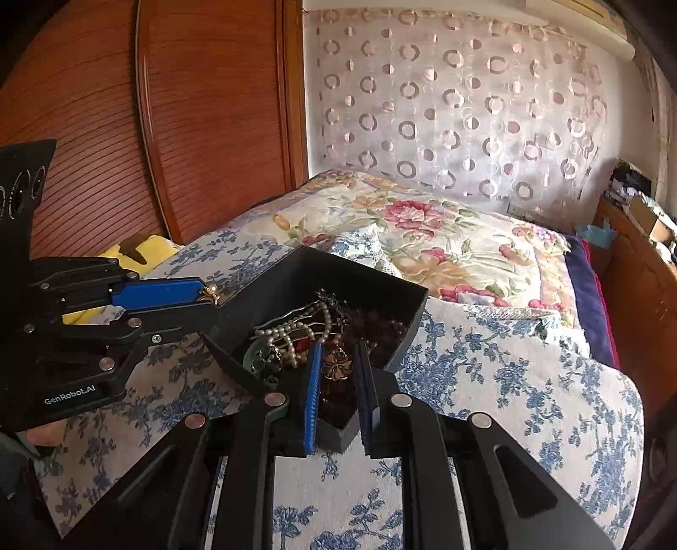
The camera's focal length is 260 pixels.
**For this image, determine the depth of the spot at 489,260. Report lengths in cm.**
Close to 79.5 centimetres.

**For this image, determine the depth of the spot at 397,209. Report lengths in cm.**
Close to 109.1 centimetres.

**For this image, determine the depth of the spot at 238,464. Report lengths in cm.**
Close to 5.0 centimetres.

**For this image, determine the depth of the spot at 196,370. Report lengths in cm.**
Close to 20.2 centimetres.

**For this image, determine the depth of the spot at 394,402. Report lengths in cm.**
Close to 7.6 centimetres.

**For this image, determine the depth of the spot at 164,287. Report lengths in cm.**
Close to 12.6 centimetres.

